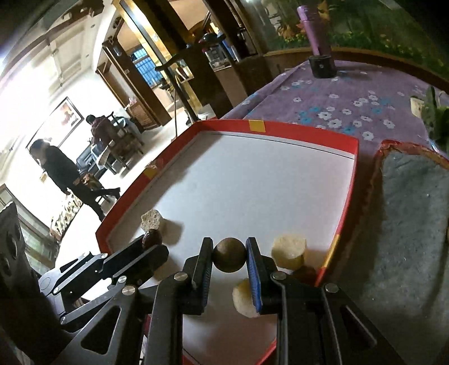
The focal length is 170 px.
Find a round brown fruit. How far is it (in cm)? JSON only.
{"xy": [229, 255], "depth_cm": 10.7}
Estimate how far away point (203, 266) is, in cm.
8.8
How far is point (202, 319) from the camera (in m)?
0.118
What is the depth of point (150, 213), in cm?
19.1
